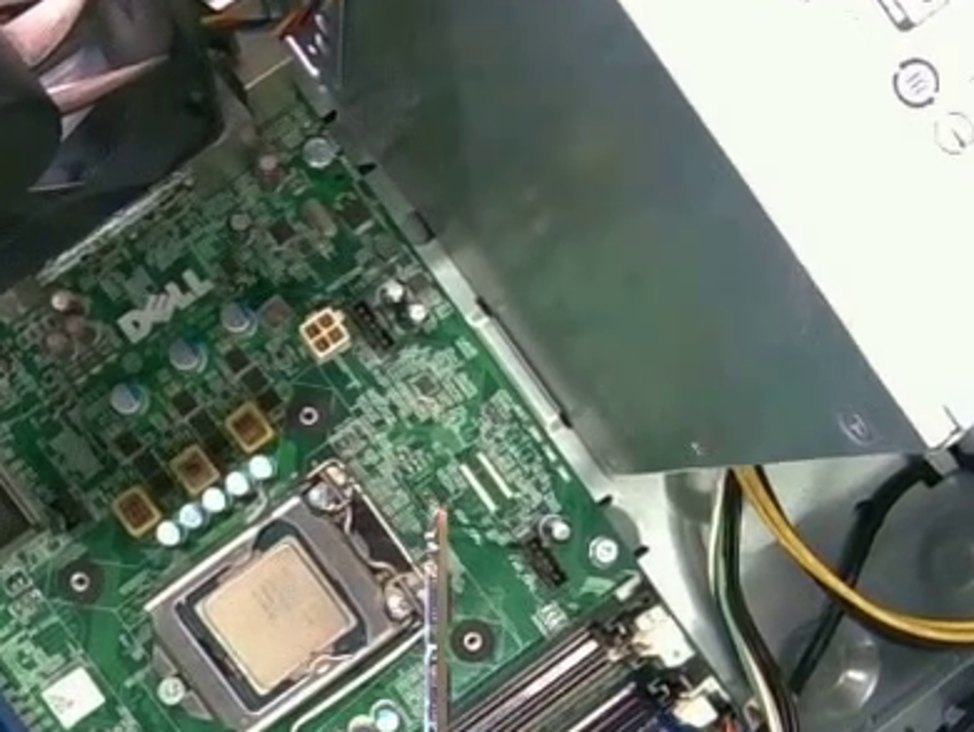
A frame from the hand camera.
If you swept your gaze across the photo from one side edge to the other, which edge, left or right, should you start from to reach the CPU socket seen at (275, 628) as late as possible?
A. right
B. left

A

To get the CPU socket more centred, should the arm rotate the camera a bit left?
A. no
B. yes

B

